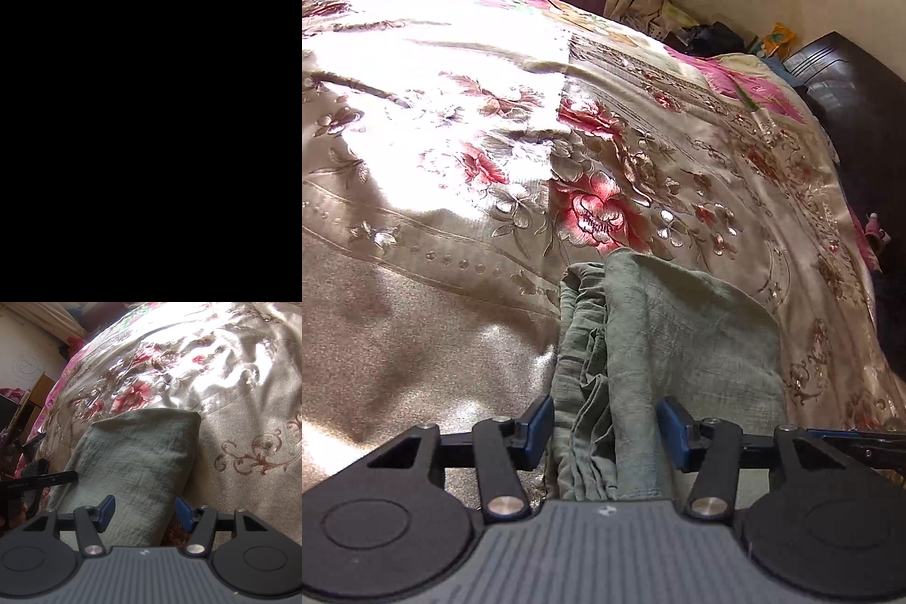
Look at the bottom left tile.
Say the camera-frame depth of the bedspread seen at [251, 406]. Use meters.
Roughly 0.196 meters.
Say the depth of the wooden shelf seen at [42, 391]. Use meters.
Roughly 1.392 meters.
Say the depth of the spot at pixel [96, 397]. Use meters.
Roughly 0.477 meters.
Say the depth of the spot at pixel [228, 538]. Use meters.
Roughly 0.144 meters.
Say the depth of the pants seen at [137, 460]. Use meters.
Roughly 0.204 meters.
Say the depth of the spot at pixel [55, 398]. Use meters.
Roughly 0.982 meters.
